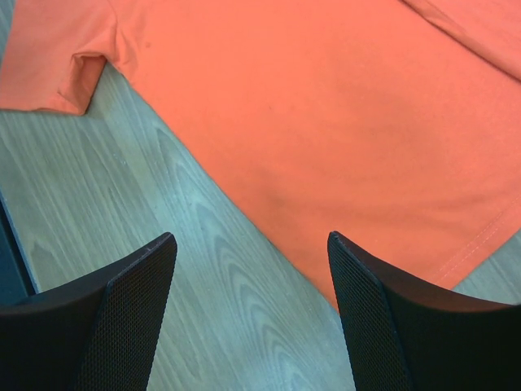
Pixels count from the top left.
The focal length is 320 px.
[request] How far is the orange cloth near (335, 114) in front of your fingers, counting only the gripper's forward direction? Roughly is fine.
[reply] 168 millimetres
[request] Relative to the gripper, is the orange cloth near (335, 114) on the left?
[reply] No
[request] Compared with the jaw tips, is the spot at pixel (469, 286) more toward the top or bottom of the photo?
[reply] Bottom
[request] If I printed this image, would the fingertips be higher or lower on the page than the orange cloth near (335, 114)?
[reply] Lower
